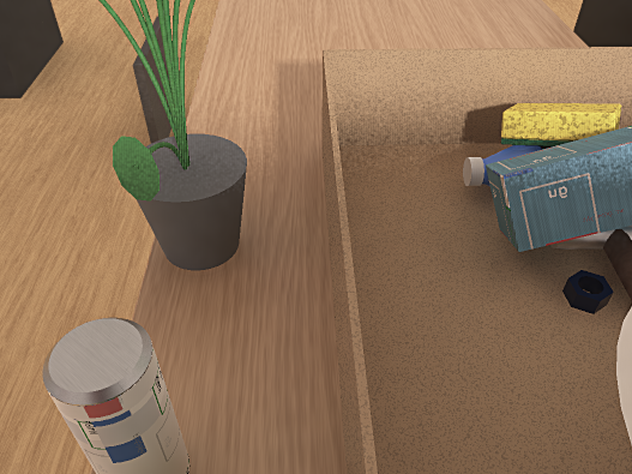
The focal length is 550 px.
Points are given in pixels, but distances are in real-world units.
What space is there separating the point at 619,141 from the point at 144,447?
1.394 ft

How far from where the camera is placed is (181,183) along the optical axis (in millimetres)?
453

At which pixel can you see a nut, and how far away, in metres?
[590, 286], 0.479 metres

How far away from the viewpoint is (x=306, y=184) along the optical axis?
607 mm

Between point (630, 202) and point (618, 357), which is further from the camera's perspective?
point (630, 202)

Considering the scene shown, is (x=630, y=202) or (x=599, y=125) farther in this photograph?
(x=599, y=125)

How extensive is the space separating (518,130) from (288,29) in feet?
1.723

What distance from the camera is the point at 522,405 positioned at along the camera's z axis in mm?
399

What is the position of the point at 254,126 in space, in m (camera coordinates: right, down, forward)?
(-0.078, -0.141, 0.699)

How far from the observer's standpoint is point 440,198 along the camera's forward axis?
583 millimetres

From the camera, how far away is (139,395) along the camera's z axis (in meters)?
0.274

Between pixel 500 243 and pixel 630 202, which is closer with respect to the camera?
pixel 630 202

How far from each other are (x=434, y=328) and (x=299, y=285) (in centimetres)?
12.5

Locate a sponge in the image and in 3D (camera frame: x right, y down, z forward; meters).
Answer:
(557, 123), at (0.235, -0.111, 0.529)

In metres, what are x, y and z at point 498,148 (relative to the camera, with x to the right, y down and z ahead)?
(0.220, -0.107, 0.656)

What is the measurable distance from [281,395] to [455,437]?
0.128 meters

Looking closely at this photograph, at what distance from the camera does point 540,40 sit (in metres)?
0.908

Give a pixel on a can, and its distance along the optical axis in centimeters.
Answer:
(119, 412), 27.0 centimeters

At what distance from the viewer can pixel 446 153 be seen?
649mm

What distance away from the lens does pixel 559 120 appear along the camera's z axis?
52.8cm
